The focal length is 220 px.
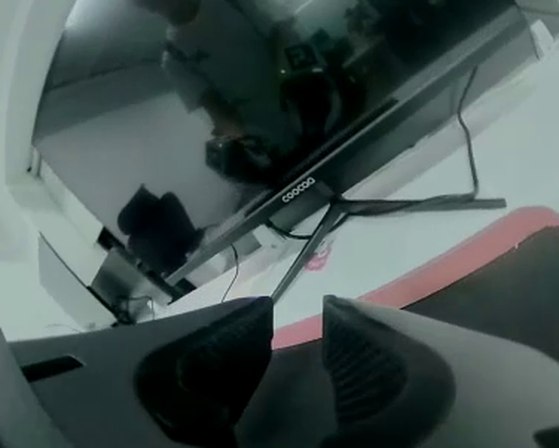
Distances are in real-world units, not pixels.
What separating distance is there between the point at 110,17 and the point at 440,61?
0.346m

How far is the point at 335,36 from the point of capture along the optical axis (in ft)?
0.492

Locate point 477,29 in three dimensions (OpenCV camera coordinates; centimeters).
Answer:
(18.3, -17.2, 11.5)

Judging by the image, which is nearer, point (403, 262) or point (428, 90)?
point (428, 90)

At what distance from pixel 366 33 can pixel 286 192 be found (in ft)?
0.584

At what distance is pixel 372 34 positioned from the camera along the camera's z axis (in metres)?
0.143

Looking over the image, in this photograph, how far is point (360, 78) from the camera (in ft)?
0.552

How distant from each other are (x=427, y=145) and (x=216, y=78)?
0.314 metres

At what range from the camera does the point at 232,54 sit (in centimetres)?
17.1

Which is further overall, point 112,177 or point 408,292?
point 112,177

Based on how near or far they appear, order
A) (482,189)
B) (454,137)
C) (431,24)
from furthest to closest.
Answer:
(454,137) → (482,189) → (431,24)

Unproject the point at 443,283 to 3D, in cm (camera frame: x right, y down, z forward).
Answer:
(13.4, 5.4, 16.2)

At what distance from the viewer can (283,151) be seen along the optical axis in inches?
8.77

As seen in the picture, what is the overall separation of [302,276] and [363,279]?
10.7cm

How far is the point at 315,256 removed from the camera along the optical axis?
334 millimetres

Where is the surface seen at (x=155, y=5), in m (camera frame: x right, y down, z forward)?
(-0.129, -0.207, 0.146)

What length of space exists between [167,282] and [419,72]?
47.5cm

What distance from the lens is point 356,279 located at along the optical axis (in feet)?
0.820

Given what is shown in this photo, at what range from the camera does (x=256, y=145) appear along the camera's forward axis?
0.223 meters

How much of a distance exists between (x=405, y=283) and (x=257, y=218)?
0.177 m

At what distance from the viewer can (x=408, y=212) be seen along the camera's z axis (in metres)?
0.247

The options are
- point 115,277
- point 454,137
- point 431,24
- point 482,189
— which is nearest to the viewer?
point 431,24

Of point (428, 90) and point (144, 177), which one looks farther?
point (144, 177)
